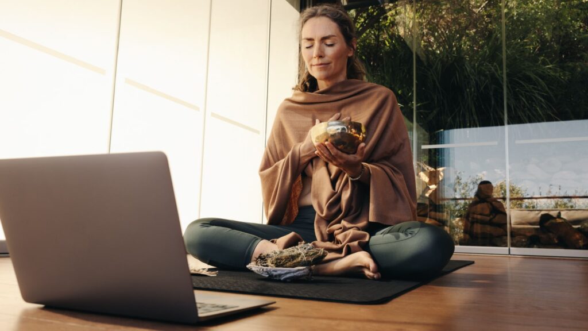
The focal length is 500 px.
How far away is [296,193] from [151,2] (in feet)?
5.31

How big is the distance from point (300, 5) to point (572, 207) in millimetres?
3158

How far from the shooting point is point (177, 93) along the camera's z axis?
3.12m

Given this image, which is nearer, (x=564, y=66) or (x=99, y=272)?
(x=99, y=272)

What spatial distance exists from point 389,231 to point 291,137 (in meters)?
0.63

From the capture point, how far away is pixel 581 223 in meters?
3.94

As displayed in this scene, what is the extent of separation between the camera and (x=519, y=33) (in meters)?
4.41

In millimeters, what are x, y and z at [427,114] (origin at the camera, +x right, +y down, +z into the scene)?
(1242, -473, 4645)

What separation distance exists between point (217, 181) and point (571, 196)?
9.18 feet

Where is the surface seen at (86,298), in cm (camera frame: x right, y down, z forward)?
(-37, 24, 90)

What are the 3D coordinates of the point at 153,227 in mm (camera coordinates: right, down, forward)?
(-208, 91, 739)

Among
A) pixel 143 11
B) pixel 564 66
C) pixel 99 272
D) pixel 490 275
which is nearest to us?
pixel 99 272

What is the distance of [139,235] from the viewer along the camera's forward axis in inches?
29.8

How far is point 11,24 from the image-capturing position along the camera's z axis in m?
2.14

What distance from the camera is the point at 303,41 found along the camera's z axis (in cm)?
215

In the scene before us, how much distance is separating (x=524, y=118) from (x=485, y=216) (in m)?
0.90

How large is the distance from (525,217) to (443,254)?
297 centimetres

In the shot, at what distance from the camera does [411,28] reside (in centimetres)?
490

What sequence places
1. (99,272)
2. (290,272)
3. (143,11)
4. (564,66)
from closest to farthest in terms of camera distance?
(99,272)
(290,272)
(143,11)
(564,66)

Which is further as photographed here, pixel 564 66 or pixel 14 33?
pixel 564 66

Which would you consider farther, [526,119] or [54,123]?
[526,119]

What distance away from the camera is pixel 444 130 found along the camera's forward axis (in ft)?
14.8

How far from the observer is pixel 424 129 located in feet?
15.2
